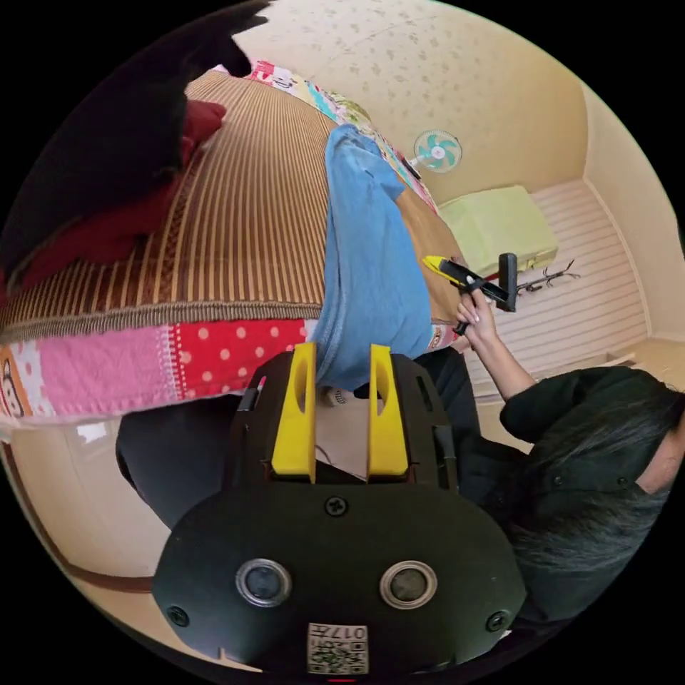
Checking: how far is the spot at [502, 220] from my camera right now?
1.41 metres
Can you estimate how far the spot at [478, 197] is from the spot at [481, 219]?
0.27 metres
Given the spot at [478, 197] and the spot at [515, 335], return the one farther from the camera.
the spot at [515, 335]
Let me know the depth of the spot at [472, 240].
1.66 metres
